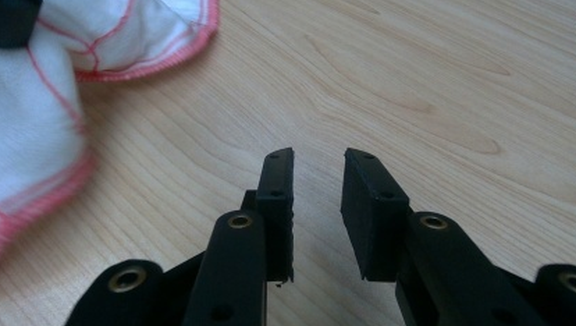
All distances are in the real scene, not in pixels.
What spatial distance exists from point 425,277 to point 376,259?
1.9 centimetres

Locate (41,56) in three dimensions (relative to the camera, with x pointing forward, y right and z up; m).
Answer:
(0.138, -0.114, 0.049)

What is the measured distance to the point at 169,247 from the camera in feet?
0.44

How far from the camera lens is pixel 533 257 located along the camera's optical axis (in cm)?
13.7

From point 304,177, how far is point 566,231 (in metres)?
0.13

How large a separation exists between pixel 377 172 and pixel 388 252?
0.074ft

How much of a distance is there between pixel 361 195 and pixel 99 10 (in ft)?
0.55

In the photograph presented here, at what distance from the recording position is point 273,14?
22.1cm

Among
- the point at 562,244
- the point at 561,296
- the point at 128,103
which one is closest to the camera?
the point at 561,296

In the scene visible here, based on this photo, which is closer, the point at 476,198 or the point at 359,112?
the point at 476,198

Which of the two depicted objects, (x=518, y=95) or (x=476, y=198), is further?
(x=518, y=95)

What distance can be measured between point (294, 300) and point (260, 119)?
96 mm

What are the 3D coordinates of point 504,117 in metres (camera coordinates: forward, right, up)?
(0.177, 0.128, 0.027)

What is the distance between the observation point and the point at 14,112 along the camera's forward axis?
0.427 feet

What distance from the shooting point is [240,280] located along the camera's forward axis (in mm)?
56

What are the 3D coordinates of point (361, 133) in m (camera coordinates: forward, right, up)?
(0.169, 0.041, 0.017)

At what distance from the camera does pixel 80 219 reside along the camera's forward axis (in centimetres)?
14.1

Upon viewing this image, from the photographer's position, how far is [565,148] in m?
0.17

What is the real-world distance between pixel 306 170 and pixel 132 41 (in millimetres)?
124

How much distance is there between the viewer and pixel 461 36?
0.21 m

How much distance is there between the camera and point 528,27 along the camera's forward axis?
0.727 ft

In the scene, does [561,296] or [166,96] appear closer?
[561,296]

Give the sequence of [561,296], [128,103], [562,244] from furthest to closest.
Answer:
[128,103] → [562,244] → [561,296]
